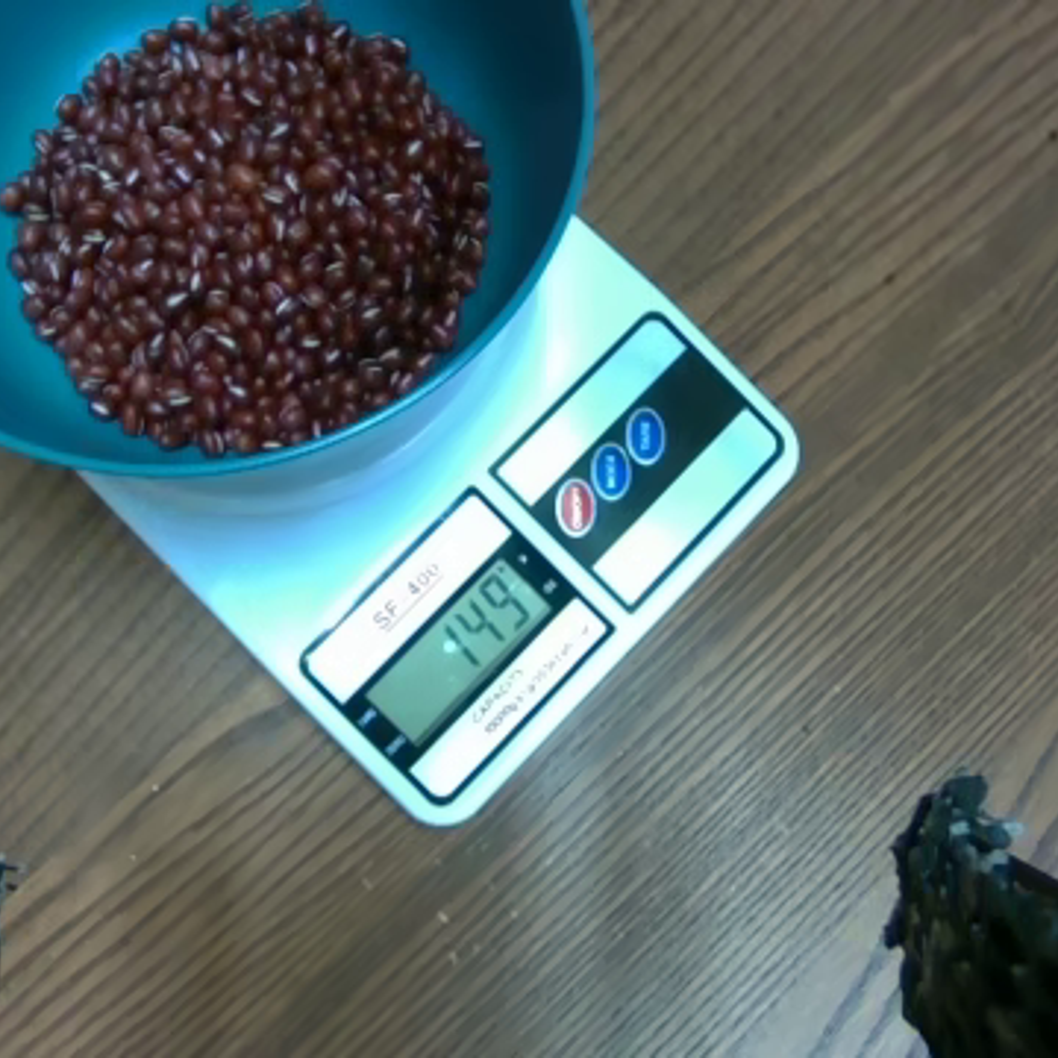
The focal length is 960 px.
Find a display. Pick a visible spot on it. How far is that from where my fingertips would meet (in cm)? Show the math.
Where the fingertips would meet: at (447, 869), depth ≈ 9.5 cm
Display: at (483, 627), depth ≈ 25.9 cm
Forward = object depth − fingertip depth = 25.9 − 9.5 = 16.4 cm
Right of the fingertips ≈ 0.8 cm
Down from the fingertips ≈ -0.8 cm
Straight-line distance = √(forward² + right² + down²) = √(16.4² + 0.8² + (-0.8)²) = 16.4 cm
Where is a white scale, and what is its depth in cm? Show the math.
Pixel: (442, 568)
Opposite edges: (262, 661), (645, 279)
Span in pixels = √((645 − 262)² + (661 − 279)²) = 541 px
True span ≈ 15.1 cm
Distance = focal length × true span / span in pixels = 960 × 15.1 / 541 = 26.8 cm
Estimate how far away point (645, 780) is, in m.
0.269
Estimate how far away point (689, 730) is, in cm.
27.2
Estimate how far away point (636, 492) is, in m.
0.266
